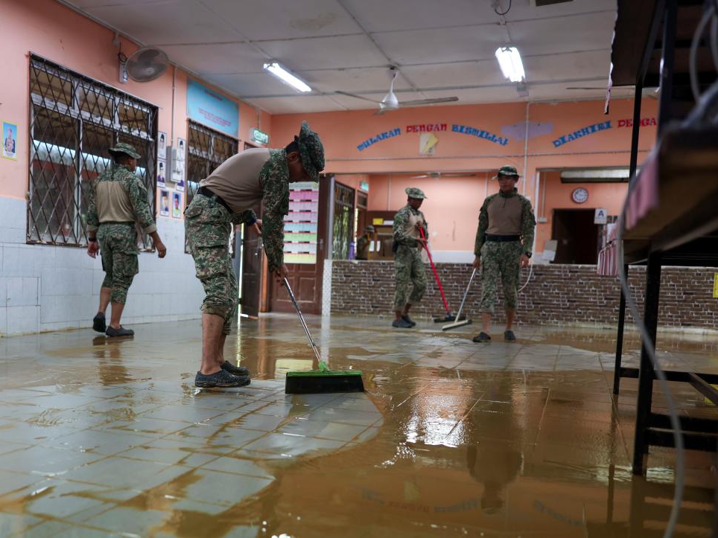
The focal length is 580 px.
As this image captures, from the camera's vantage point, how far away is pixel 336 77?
8.02 meters

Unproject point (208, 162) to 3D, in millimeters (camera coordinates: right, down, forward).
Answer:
(-2154, -1528, 8313)

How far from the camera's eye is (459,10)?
5.88m

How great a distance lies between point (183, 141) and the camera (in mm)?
7598

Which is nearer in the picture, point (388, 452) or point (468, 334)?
point (388, 452)

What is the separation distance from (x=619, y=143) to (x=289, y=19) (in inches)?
198

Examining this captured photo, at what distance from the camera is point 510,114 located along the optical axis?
8.85m

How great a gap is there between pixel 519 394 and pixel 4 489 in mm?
2404

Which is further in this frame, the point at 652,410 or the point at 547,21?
the point at 547,21

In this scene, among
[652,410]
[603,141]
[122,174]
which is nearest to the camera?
[652,410]

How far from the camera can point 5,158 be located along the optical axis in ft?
16.8

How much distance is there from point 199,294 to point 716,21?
303 inches

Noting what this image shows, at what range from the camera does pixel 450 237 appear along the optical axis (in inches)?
513

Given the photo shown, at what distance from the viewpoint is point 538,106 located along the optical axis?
28.6 feet

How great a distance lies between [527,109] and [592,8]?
3.07 m

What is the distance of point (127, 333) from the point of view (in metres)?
5.32

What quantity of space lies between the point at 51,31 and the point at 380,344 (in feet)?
14.3

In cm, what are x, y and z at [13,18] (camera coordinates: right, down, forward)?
(-310, -224, 519)

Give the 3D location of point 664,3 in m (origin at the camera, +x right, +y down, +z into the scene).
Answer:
(0.93, -0.81, 1.77)

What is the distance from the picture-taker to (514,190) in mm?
5606

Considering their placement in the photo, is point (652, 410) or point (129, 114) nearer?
point (652, 410)

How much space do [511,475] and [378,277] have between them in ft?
24.2

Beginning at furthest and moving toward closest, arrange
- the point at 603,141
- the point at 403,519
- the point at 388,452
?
1. the point at 603,141
2. the point at 388,452
3. the point at 403,519
